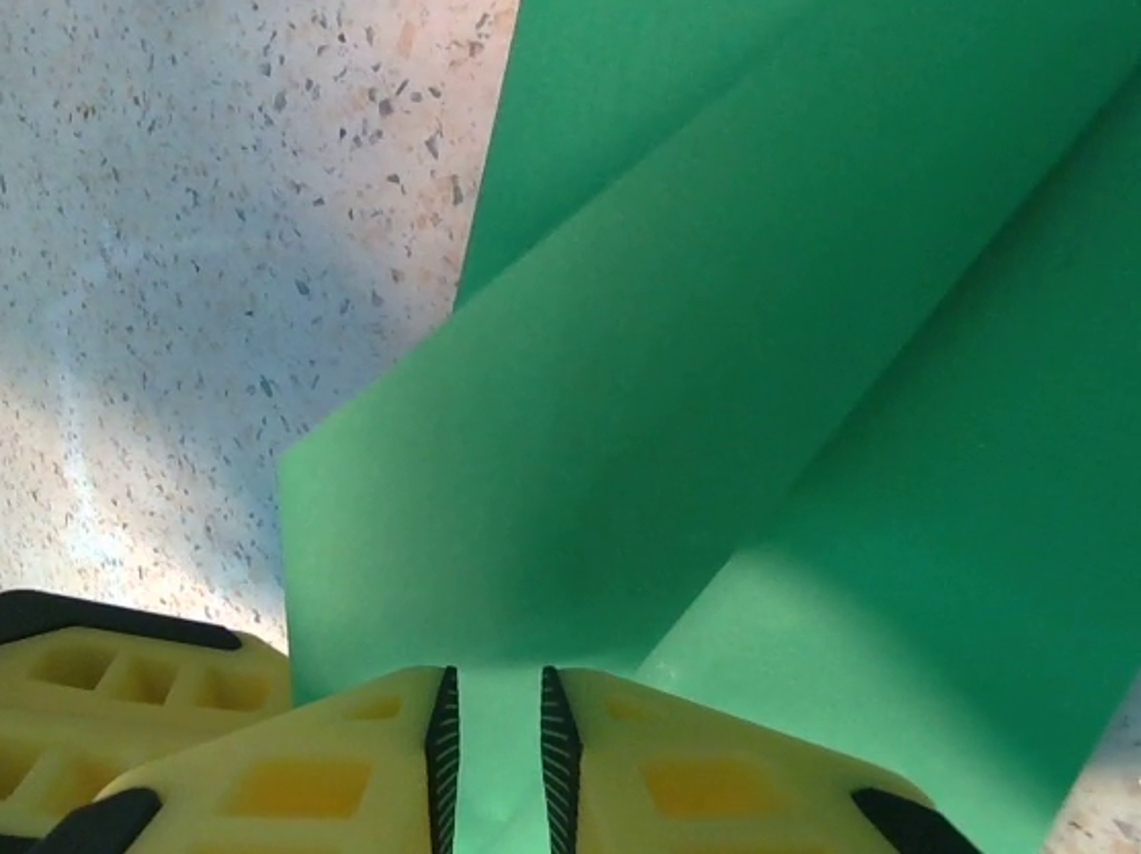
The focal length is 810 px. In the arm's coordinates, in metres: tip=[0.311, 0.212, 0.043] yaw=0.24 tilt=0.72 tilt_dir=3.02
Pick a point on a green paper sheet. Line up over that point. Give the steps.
Green paper sheet: at (705, 257)
Where the gripper would land: (596, 636)
Gap right in the picture ≈ 0.011 m
Gap up in the picture ≈ 0.051 m
Picture right, in the arm's axes = (cos(yaw), sin(yaw)) = (cos(0.24), sin(0.24)) = (0.971, 0.238)
Picture up, in the arm's axes = (-sin(yaw), cos(yaw)) = (-0.238, 0.971)
Move = gap right × picture right + gap up × picture up = 0.011 × (0.971, 0.238) + 0.051 × (-0.238, 0.971) = (-0.001, 0.052) m
Goal = tip + move = (0.311, 0.212) + (-0.001, 0.052) = (0.310, 0.264) m
Length of the move = √((-0.001)² + 0.052²) = 0.052 m
Lined up to begin with (within 0.02 m)? 0.052 ≥ 0.02, so no
